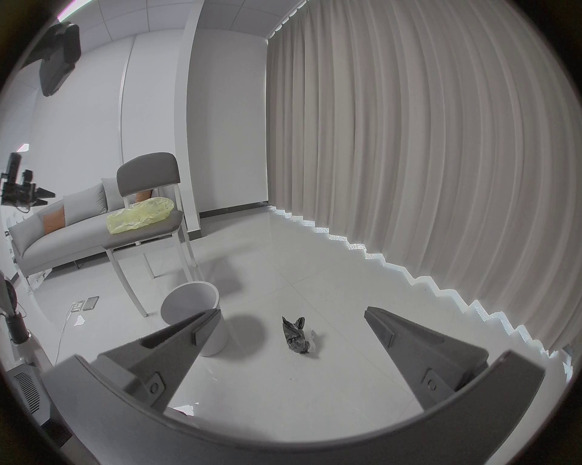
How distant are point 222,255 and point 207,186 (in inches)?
50.82

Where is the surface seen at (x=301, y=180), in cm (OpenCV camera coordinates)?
(12.7, -60.2, 175.3)

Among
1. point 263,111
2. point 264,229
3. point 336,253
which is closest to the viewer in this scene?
point 336,253

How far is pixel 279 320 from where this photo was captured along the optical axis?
0.67m

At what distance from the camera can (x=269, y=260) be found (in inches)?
44.65

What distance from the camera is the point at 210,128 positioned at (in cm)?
174.5

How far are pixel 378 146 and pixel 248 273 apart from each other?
4.043 ft

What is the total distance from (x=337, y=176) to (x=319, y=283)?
0.89 meters

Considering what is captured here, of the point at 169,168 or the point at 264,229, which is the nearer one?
the point at 169,168

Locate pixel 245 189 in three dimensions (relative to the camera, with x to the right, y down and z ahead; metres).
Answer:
(-0.683, -0.654, 2.299)

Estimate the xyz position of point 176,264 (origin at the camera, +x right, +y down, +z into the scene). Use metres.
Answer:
(-0.897, 0.249, 1.052)

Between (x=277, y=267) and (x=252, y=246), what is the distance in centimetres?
38.7

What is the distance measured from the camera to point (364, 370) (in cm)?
42.5

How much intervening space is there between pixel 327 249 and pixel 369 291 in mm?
521

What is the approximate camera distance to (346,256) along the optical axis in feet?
3.81

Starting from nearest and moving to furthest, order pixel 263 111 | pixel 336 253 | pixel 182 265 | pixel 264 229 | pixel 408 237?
pixel 182 265 < pixel 408 237 < pixel 336 253 < pixel 264 229 < pixel 263 111

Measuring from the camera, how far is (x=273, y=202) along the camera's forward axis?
2.45 meters

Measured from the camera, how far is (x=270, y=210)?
7.904 ft

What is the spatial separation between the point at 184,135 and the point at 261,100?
1.52 meters

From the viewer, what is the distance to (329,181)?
1412 mm

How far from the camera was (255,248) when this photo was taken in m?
1.29

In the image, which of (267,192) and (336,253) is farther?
(267,192)

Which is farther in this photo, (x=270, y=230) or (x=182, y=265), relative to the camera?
(x=270, y=230)
